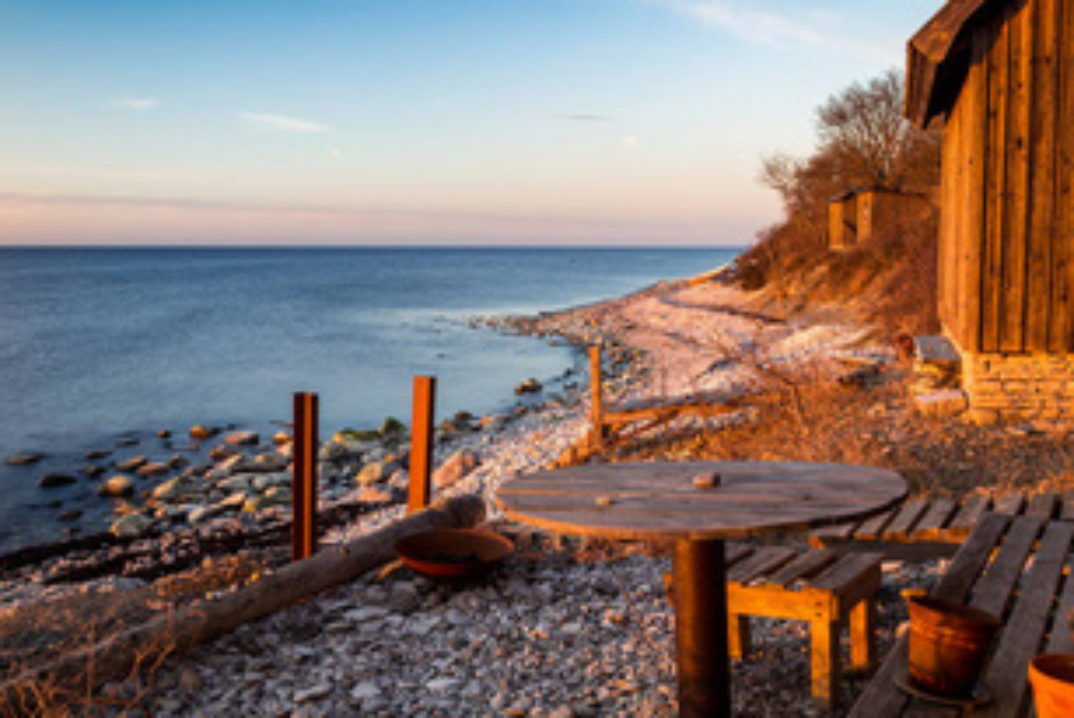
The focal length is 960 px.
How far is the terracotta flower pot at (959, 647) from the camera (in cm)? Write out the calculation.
Edge pixels: (952, 601), (952, 700)
Actual span ≈ 29.0 cm
Span in the image = 700 - 601 = 99 px
Distance from the camera = focal length × actual span / span in the image = 960 × 29.0 / 99 = 281.2 cm
